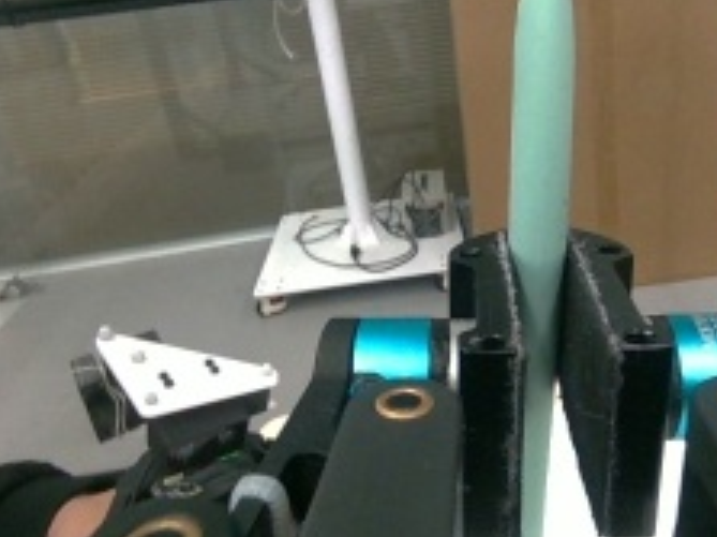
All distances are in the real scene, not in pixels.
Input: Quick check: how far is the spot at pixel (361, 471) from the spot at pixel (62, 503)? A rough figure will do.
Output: 0.4 metres
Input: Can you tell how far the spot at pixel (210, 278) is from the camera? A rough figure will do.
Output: 2.6 metres
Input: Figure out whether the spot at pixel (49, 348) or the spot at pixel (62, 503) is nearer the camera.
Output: the spot at pixel (62, 503)
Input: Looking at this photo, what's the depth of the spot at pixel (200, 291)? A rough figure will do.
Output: 2.6 metres
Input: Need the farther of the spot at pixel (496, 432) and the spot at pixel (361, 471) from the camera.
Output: the spot at pixel (496, 432)
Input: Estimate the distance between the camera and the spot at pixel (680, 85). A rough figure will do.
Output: 1.8 metres
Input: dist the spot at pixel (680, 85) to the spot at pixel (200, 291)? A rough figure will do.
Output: 1.7 metres
